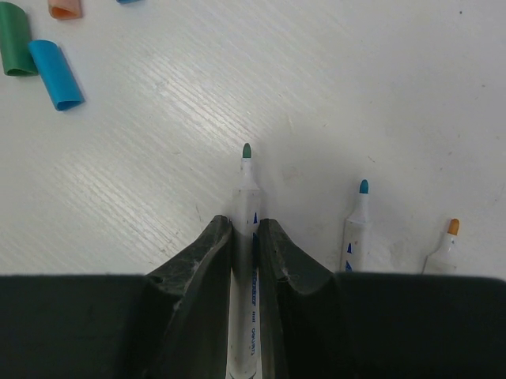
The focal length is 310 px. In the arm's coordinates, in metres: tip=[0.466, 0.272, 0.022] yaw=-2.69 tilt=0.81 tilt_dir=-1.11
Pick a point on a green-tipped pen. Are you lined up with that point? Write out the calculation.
Green-tipped pen: at (247, 237)
Where the gripper would land if it went straight down: (245, 225)
Gap right in the image ≈ 0.001 m
Gap up in the image ≈ -0.003 m
Image right, in the arm's axes = (cos(yaw), sin(yaw)) = (cos(-2.69), sin(-2.69)) = (-0.900, -0.436)
Image up, in the arm's axes = (-sin(yaw), cos(yaw)) = (0.436, -0.900)
Move = gap right · image right + gap up · image up = 0.001 · (-0.900, -0.436) + (-0.003) · (0.436, -0.900) = (-0.002, 0.002) m
Goal = tip + move = (0.466, 0.272) + (-0.002, 0.002) = (0.464, 0.274) m
Distance to move = √((-0.002)² + 0.002²) = 0.003 m
Lined up (within 0.02 m)? 0.003 < 0.02, so yes
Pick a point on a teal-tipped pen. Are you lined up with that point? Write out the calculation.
Teal-tipped pen: at (357, 229)
Where the gripper would land if it went straight down: (245, 225)
Gap right in the image ≈ 0.053 m
Gap up in the image ≈ -0.001 m
Image right, in the arm's axes = (cos(yaw), sin(yaw)) = (cos(-2.69), sin(-2.69)) = (-0.900, -0.436)
Image up, in the arm's axes = (-sin(yaw), cos(yaw)) = (0.436, -0.900)
Move = gap right · image right + gap up · image up = 0.053 · (-0.900, -0.436) + (-0.001) · (0.436, -0.900) = (-0.048, -0.022) m
Goal = tip + move = (0.466, 0.272) + (-0.048, -0.022) = (0.418, 0.250) m
Distance to move = √((-0.048)² + (-0.022)²) = 0.053 m
Lined up (within 0.02 m)? 0.053 ≥ 0.02, so no
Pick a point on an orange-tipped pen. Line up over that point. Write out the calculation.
Orange-tipped pen: at (444, 249)
Where the gripper would land if it went straight down: (245, 225)
Gap right in the image ≈ 0.095 m
Gap up in the image ≈ -0.010 m
Image right, in the arm's axes = (cos(yaw), sin(yaw)) = (cos(-2.69), sin(-2.69)) = (-0.900, -0.436)
Image up, in the arm's axes = (-sin(yaw), cos(yaw)) = (0.436, -0.900)
Move = gap right · image right + gap up · image up = 0.095 · (-0.900, -0.436) + (-0.010) · (0.436, -0.900) = (-0.090, -0.032) m
Goal = tip + move = (0.466, 0.272) + (-0.090, -0.032) = (0.376, 0.240) m
Distance to move = √((-0.090)² + (-0.032)²) = 0.096 m
Lined up already (within 0.02 m)? 0.096 ≥ 0.02, so no
